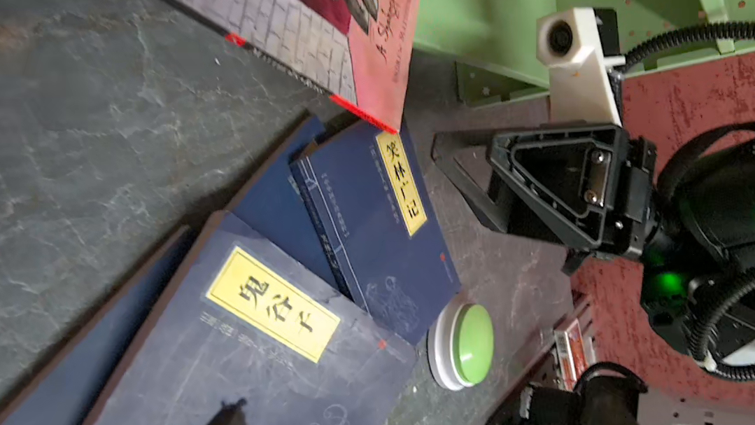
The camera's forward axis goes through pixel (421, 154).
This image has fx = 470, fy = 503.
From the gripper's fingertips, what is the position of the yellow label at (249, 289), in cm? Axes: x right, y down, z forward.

(-10.1, 2.3, 18.5)

